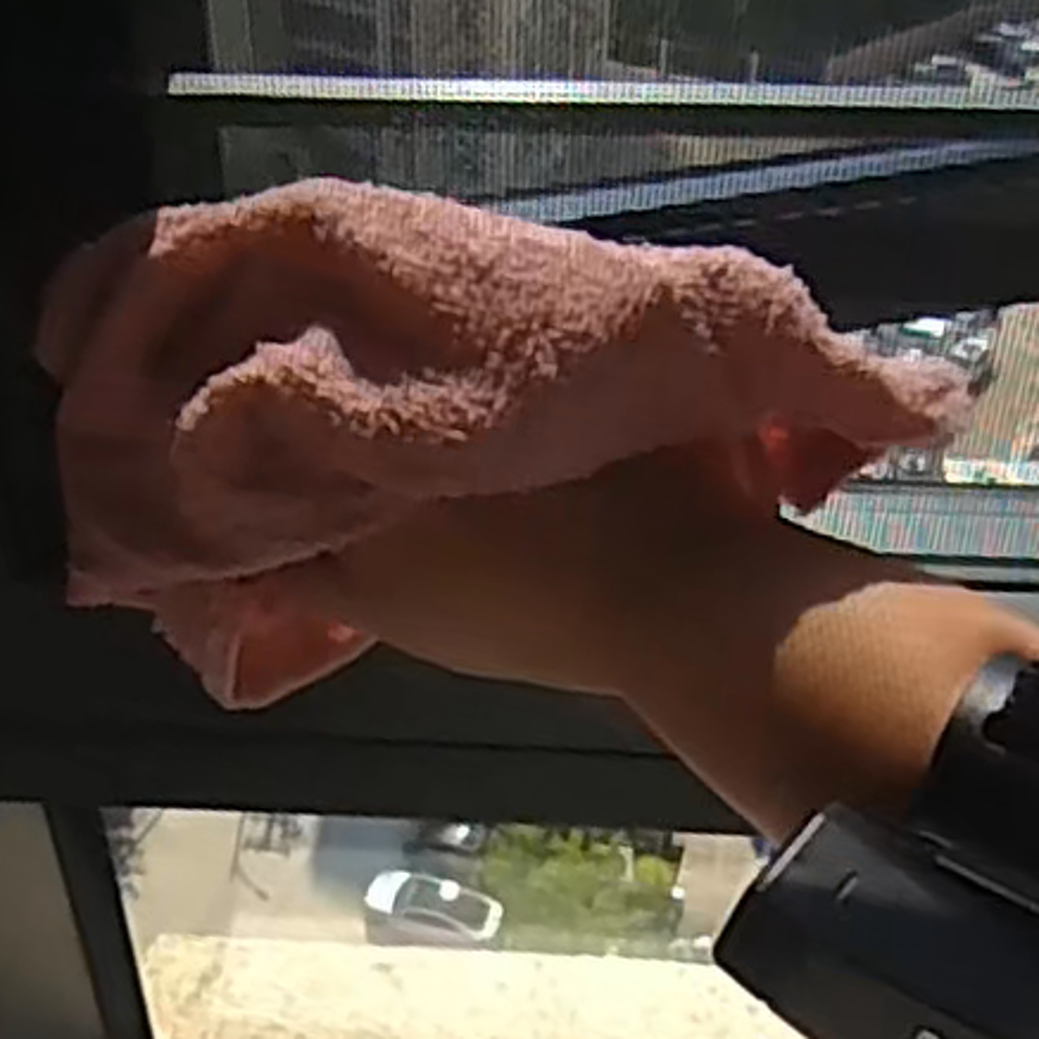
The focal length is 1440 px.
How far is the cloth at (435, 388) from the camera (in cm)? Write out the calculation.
Endpoints: (70, 579), (824, 309)
Physical size ≈ 18.5 cm
Apparent size = sqrt((824 - 70)^2 + (579 - 309)^2) = 801 px
Depth = focal length * physical size / apparent size = 1440 * 18.5 / 801 = 33.3 cm
